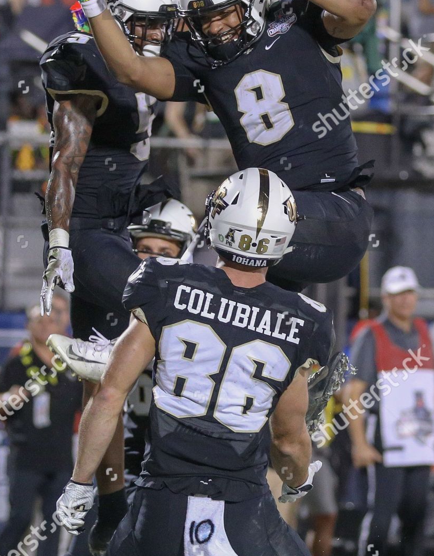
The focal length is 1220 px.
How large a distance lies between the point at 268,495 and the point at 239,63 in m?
1.91

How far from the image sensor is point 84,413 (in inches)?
178

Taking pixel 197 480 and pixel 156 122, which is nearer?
pixel 197 480

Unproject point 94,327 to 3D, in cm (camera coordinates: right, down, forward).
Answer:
(-58, 23, 582)

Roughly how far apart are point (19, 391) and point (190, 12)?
15.5 ft

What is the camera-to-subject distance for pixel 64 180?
550 centimetres

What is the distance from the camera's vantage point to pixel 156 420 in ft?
14.6

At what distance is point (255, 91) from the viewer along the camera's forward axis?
5305mm

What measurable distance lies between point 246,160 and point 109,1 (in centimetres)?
94

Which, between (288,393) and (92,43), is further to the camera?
(92,43)

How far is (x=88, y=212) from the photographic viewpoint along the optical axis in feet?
18.8

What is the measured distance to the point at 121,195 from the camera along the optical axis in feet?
19.0

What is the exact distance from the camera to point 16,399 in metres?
9.18

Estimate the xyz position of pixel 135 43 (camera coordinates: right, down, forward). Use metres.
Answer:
(-0.36, -1.05, 5.42)

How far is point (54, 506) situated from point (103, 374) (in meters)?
4.79

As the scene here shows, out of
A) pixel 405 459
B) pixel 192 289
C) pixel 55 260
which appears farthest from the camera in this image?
pixel 405 459

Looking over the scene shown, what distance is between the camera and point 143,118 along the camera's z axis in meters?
5.71

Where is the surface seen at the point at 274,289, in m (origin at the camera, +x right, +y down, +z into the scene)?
(0.21, 0.04, 4.47)

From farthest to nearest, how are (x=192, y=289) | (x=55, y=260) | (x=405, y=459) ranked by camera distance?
(x=405, y=459) → (x=55, y=260) → (x=192, y=289)

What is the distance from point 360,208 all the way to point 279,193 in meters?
0.90

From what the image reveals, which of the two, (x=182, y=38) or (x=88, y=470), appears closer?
(x=88, y=470)

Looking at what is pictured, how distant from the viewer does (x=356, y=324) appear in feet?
33.3

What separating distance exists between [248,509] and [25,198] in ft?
20.0
